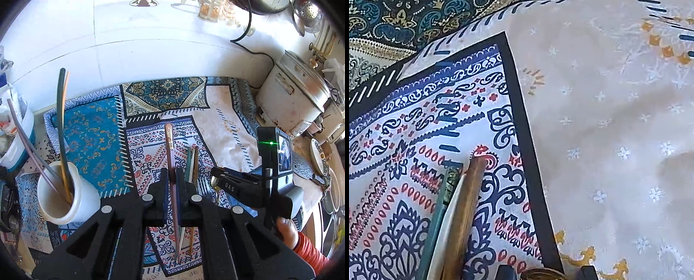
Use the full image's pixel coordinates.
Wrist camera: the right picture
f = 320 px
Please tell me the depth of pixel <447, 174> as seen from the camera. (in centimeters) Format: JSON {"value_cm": 16.2}
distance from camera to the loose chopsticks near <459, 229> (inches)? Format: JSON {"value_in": 5.6}
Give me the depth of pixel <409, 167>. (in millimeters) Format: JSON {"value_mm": 176}
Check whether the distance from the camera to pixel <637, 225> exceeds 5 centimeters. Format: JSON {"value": true}
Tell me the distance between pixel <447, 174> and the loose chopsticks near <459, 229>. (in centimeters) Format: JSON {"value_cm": 3.3}
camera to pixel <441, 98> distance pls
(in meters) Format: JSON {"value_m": 0.195}
